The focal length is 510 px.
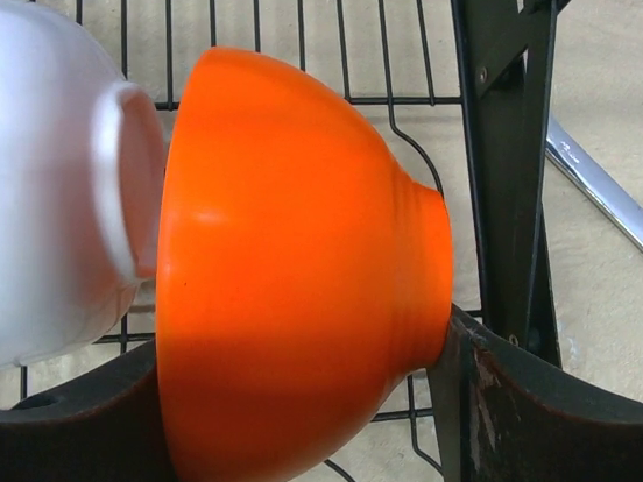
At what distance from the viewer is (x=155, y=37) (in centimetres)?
23.1

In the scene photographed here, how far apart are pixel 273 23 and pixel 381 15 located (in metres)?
0.051

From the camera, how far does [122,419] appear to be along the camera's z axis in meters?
0.068

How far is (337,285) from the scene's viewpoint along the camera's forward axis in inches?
3.62

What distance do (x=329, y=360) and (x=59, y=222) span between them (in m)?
0.073

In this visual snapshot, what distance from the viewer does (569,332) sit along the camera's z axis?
22.5cm

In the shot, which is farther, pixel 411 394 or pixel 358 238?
pixel 411 394

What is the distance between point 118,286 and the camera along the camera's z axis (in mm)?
141

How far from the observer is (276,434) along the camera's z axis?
0.091 metres

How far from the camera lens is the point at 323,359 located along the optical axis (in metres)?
0.091

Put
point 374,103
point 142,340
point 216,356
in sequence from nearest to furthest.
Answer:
1. point 216,356
2. point 142,340
3. point 374,103

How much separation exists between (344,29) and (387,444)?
18.8 centimetres

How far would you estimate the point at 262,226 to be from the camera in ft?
0.286

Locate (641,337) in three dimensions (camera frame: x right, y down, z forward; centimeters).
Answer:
(14.7, 4.4, 22.7)

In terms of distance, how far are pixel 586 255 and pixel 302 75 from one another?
17.9 centimetres

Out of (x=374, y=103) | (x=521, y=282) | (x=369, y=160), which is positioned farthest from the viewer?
(x=374, y=103)

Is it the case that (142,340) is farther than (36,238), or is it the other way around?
(142,340)

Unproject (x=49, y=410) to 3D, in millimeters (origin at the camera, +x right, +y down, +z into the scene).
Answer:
(-36, 23, 67)

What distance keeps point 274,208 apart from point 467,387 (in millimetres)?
47

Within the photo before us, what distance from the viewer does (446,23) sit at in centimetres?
24.4

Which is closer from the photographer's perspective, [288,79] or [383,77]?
[288,79]

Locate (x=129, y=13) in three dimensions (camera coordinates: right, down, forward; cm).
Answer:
(-8.7, -10.3, 23.2)

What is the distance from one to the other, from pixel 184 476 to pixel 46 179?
0.241 feet
